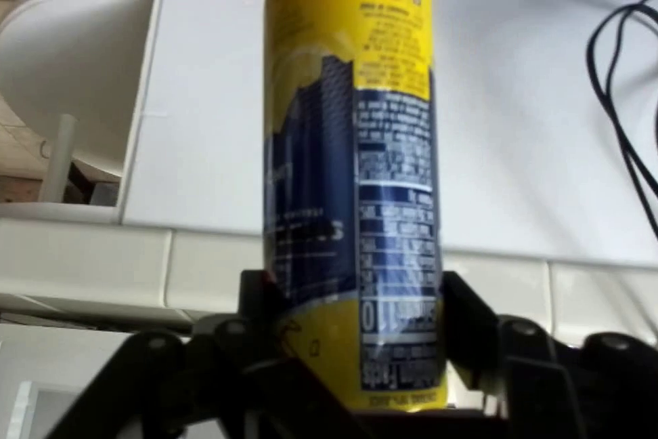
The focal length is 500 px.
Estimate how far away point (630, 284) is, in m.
0.396
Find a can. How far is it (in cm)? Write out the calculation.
Location: (321, 203)
Opposite edges: (264, 209), (438, 201)
Size in the image = sqrt((438 - 264)^2 + (209 - 201)^2) = 174 px
Actual size ≈ 5.1 cm
Distance = focal length * actual size / size in the image = 500 * 5.1 / 174 = 14.7 cm
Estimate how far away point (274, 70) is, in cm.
15.5
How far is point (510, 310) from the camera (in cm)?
39.4
